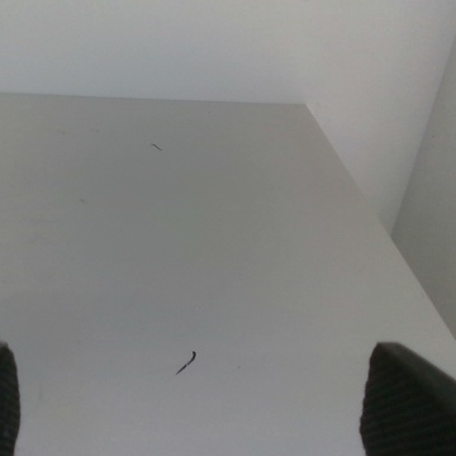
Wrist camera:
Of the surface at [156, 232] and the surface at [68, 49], the surface at [156, 232] is lower.
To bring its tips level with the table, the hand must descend 134 mm.
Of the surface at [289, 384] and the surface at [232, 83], the surface at [289, 384] is lower.
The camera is 226 mm above the table.
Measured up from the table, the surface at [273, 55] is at 53 mm.
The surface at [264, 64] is 43 mm above the table.
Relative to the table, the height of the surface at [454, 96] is 29 mm.
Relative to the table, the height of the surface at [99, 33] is 69 mm.
